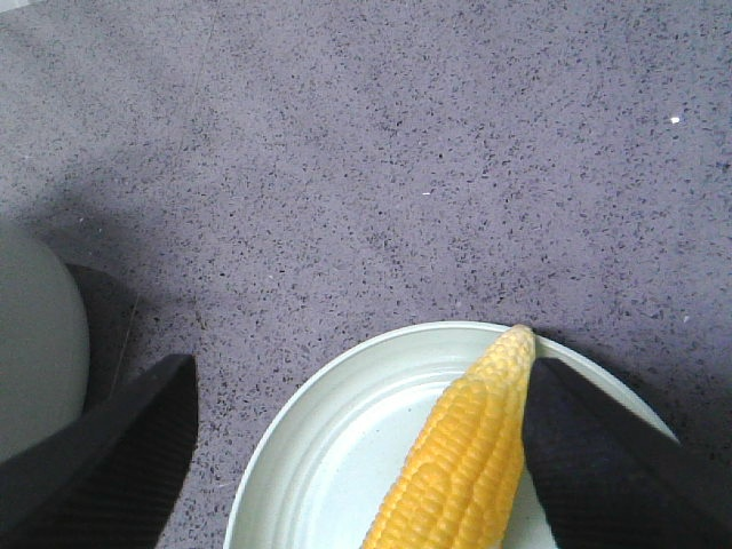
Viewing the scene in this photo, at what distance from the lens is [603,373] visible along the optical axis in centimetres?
22.4

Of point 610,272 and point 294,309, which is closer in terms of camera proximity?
point 610,272

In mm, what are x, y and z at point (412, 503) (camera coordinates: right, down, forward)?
(17, 89, 206)

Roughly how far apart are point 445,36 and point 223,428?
0.920ft

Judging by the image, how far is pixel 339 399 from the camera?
10.67 inches

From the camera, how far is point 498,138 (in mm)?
328

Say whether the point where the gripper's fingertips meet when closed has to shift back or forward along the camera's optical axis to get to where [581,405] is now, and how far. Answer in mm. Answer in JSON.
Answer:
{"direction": "back", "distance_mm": 24}

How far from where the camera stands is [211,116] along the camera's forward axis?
1.382 feet

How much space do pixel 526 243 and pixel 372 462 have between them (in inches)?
5.23

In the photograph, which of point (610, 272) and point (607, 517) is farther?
point (610, 272)

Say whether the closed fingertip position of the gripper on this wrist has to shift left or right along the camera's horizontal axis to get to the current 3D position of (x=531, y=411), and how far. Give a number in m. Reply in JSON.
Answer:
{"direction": "right", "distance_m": 0.034}

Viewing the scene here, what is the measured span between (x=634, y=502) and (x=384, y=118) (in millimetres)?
312

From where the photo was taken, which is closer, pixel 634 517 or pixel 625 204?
pixel 634 517

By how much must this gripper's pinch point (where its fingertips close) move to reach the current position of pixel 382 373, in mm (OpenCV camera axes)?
(8, 25, 149)

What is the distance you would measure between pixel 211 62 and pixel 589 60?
0.919 feet

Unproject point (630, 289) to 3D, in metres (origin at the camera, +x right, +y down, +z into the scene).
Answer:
(0.123, 0.015, 0.264)

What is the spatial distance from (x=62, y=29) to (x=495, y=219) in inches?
18.70

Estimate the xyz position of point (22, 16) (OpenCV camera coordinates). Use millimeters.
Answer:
(-351, -247, 583)

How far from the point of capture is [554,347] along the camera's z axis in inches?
9.24

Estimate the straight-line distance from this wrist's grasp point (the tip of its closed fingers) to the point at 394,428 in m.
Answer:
0.155

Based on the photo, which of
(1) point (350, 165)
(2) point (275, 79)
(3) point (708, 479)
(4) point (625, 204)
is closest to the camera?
(3) point (708, 479)

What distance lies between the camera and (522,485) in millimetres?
240

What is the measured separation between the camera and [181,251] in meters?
0.372

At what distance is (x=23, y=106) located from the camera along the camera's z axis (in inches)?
20.04

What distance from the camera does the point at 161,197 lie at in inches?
15.79

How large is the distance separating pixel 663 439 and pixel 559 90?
27.8 centimetres

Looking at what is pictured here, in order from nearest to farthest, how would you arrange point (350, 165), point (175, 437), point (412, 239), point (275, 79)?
point (175, 437) < point (412, 239) < point (350, 165) < point (275, 79)
